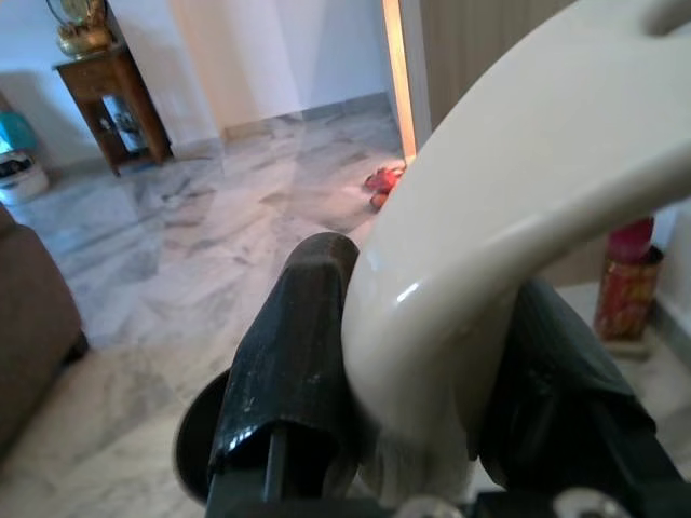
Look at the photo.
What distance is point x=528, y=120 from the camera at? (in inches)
2.6
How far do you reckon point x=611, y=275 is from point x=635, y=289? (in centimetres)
5.0
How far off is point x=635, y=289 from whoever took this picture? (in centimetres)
87.9
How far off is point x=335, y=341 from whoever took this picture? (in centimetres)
6.6
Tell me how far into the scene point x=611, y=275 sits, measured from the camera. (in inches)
35.1
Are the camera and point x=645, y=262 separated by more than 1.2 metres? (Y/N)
N
